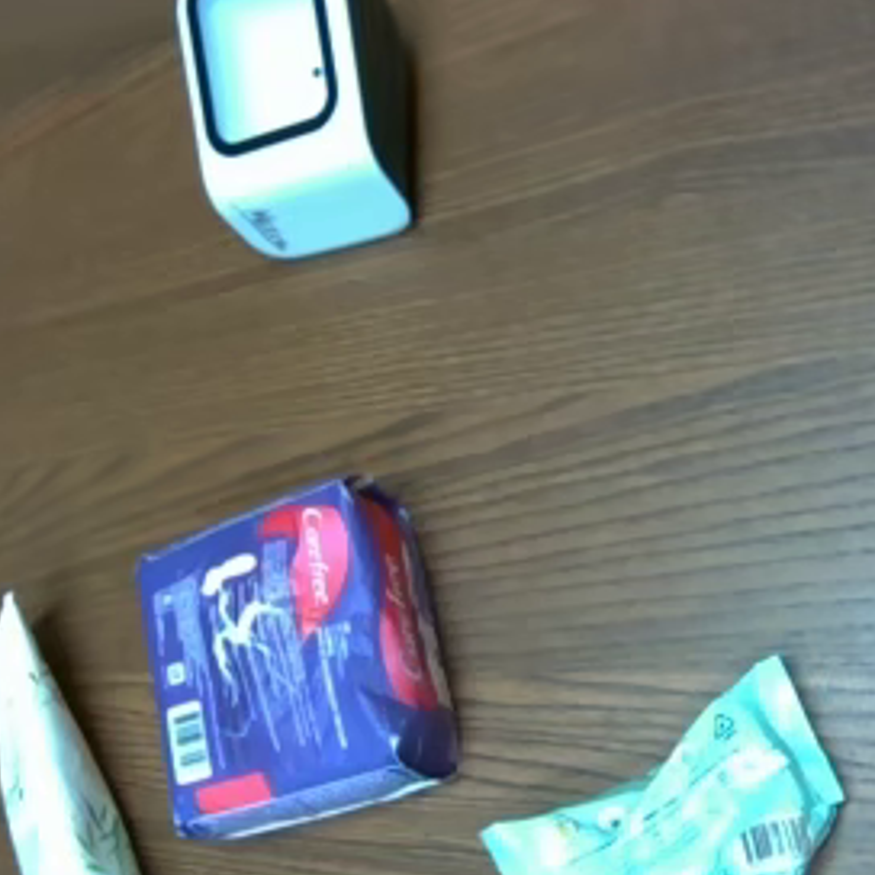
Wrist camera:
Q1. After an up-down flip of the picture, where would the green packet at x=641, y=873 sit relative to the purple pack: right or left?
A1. right

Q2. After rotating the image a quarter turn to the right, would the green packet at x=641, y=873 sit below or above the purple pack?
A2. below

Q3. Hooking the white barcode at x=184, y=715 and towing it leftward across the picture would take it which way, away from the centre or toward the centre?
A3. away from the centre

